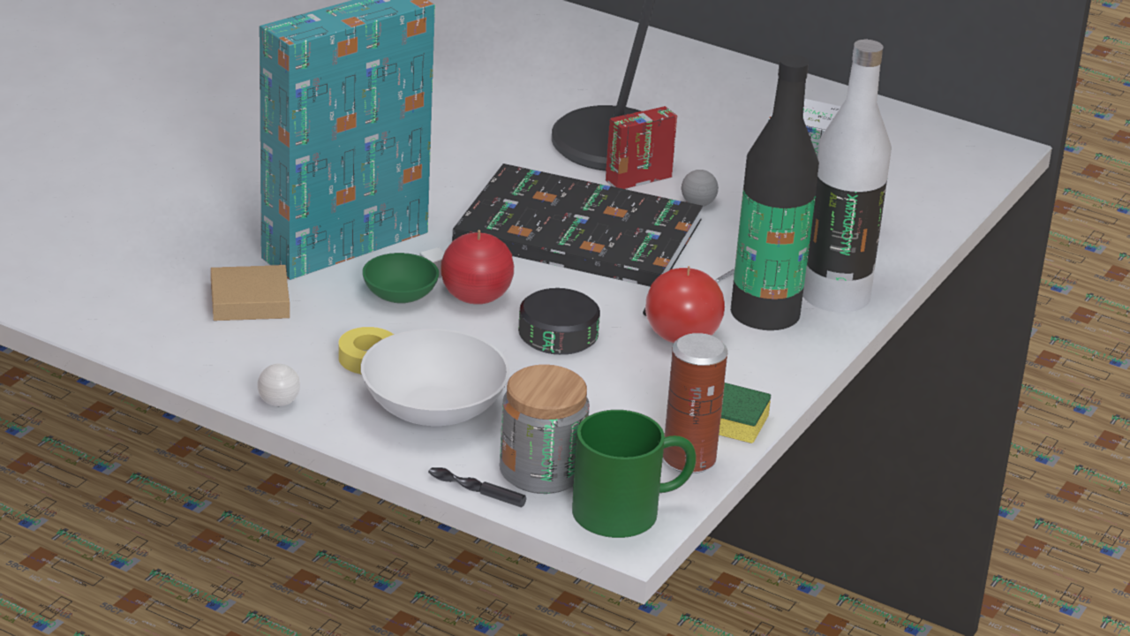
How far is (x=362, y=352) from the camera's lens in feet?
8.568

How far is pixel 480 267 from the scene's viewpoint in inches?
105.99

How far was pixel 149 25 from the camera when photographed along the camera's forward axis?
3267 mm

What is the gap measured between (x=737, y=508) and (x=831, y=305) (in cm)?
92.0

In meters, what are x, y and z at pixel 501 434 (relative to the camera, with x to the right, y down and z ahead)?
(-0.061, 0.111, 2.449)

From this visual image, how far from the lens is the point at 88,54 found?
3.188 m

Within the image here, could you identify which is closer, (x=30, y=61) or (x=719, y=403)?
(x=719, y=403)

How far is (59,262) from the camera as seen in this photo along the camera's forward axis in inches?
108.77

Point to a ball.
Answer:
(278, 384)

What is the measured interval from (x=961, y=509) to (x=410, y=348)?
110.5cm

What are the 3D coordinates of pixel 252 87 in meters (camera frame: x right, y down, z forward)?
(-0.383, -0.282, 3.135)

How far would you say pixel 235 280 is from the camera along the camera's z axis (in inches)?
106.72

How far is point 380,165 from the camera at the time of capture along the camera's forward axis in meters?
2.766

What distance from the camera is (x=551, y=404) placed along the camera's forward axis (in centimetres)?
240.2

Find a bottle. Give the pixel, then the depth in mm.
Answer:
(849, 193), 2687 mm

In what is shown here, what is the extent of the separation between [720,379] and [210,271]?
24.86 inches

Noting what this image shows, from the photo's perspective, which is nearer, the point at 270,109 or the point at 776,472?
the point at 270,109

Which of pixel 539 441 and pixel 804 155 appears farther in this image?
pixel 804 155

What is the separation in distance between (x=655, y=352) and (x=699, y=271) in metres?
0.097
